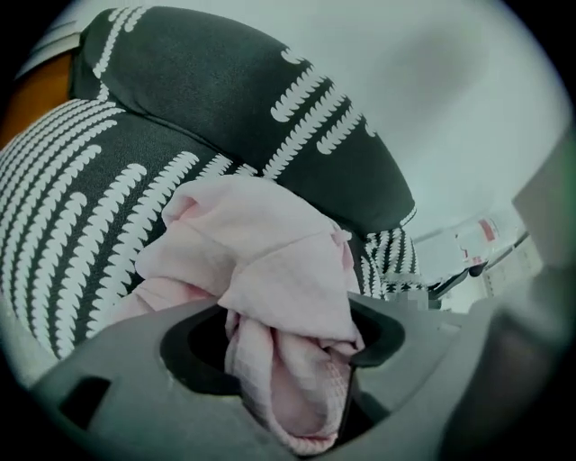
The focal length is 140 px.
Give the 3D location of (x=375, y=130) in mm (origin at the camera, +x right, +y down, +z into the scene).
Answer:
(257, -289, 309)

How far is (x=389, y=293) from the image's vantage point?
461 millimetres

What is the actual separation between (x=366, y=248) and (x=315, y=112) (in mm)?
576

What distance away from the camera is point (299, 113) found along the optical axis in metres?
0.255

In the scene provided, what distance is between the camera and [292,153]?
322mm

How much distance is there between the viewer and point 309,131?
283mm

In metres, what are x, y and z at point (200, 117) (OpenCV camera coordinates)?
(-0.210, -0.264, 0.237)

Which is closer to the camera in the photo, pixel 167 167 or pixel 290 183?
pixel 167 167

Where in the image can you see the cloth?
(262,244)

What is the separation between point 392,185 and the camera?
409 mm

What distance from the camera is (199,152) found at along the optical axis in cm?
27.2

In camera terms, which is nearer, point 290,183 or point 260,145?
point 260,145

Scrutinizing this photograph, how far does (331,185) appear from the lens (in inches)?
15.54

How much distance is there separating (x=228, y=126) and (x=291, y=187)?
0.237 m

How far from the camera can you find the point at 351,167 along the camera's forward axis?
35.5 cm

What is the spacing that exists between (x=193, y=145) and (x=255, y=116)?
0.166 meters

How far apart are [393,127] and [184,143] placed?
576mm

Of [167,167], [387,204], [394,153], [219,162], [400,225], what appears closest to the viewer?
[167,167]

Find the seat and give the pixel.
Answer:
(82, 181)
